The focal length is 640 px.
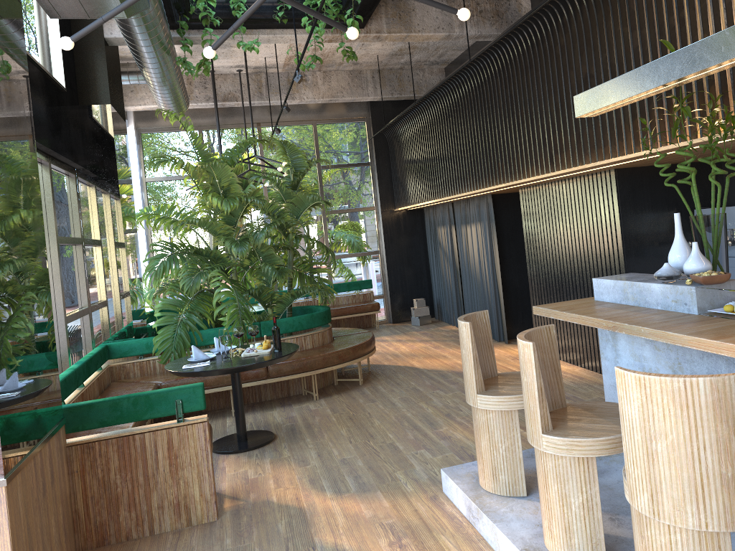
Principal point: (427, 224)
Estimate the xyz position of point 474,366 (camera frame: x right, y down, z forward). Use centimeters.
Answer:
(26, 79, 355)

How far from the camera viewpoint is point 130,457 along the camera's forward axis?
3.81m

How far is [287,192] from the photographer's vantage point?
7.62 m

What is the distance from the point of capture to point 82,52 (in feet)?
21.4

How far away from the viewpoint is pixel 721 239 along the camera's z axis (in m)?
3.69

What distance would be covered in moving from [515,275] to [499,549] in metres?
5.84

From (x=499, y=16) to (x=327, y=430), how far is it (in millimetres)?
5283

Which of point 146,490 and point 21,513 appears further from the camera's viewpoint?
point 146,490

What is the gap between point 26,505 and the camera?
2972 millimetres

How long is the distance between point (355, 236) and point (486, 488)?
325 inches

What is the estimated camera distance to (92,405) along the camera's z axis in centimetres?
378

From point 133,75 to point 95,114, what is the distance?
8.37ft

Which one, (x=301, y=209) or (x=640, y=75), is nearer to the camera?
(x=640, y=75)

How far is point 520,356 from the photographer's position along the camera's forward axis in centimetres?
292

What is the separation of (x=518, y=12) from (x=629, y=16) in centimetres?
356

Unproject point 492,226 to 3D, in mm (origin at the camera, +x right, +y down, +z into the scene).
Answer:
(868, 24, 8581)

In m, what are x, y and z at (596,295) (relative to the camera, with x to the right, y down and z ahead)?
(1.15, 0.48, 4.36)

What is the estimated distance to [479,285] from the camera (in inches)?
366

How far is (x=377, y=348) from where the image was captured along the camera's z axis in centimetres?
923

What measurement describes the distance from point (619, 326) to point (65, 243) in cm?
490

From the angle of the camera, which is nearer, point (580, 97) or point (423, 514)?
point (423, 514)

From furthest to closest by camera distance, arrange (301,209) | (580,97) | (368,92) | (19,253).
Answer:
(368,92) > (301,209) > (580,97) > (19,253)

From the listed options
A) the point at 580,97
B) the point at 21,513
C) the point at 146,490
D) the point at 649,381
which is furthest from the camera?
the point at 580,97
